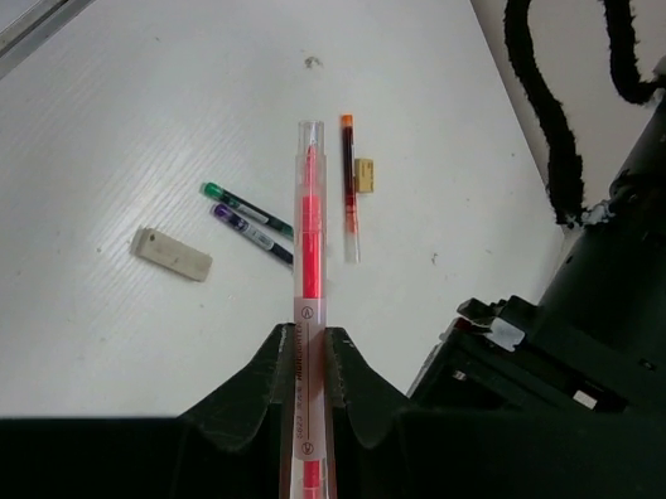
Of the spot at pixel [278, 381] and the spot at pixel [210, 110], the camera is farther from the spot at pixel [210, 110].
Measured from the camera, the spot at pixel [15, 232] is 282 mm away.
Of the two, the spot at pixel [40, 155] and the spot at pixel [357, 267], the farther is the spot at pixel [357, 267].
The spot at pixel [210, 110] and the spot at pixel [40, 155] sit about 127 mm from each other.
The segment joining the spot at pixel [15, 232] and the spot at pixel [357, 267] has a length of 304 mm.
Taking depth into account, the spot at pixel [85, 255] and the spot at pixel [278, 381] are 259 mm apart.
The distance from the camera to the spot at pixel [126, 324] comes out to 331 mm.
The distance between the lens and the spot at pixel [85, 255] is 310 mm.
